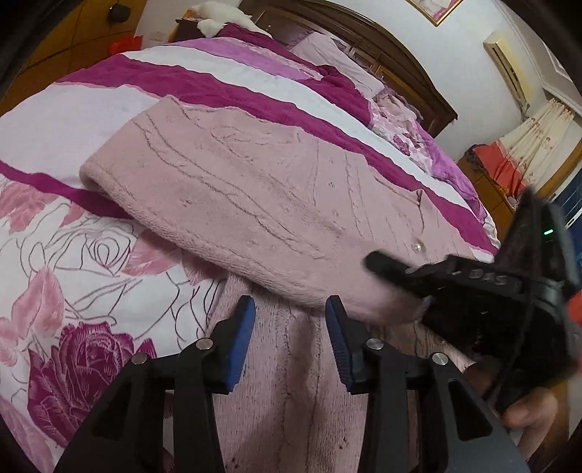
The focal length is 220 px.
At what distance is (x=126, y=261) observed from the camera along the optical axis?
0.103 m

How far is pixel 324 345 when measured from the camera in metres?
0.127

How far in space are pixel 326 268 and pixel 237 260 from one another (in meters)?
0.062

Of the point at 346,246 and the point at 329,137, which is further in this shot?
the point at 329,137

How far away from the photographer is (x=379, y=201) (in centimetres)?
28.7

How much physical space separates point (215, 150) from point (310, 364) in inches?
6.99

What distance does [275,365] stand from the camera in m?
0.108

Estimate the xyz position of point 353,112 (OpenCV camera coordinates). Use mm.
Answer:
(193, -401, 585)

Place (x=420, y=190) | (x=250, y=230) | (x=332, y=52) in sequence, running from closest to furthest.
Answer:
1. (x=250, y=230)
2. (x=420, y=190)
3. (x=332, y=52)

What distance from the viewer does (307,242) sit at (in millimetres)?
160

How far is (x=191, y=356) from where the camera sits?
6.6 cm

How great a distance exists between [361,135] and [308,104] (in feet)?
0.496

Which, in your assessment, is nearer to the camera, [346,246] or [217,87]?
[346,246]

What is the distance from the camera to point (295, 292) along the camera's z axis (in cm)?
13.3

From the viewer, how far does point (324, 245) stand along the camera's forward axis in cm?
16.7

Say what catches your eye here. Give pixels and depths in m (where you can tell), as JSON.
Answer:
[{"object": "pearl button", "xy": [417, 247], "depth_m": 0.270}, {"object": "bed cover", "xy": [73, 276]}, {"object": "pink knit cardigan", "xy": [254, 196], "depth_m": 0.158}]

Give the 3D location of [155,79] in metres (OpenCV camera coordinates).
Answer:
(-0.218, -0.266, 0.238)

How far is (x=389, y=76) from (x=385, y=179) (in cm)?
163.0
